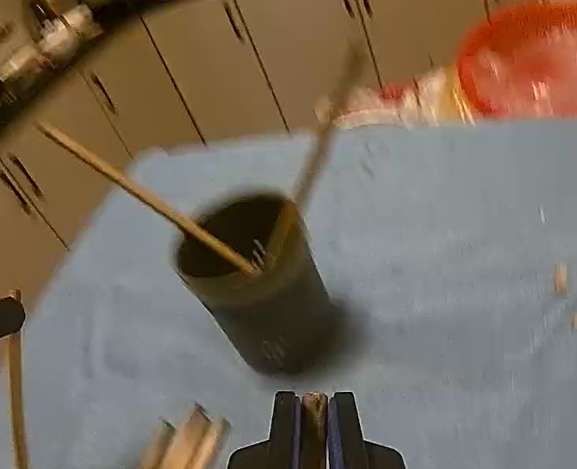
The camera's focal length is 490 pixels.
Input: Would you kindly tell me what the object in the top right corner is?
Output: It is a red, rounded plastic item that looks like a basket or bowl, only partly in view.
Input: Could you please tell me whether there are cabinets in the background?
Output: Yes, there are.
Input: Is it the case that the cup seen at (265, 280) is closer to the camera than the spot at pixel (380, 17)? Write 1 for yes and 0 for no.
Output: 1
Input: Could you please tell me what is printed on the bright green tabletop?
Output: The tabletop is blue-grey, not green.
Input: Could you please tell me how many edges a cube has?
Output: Twelve edges.
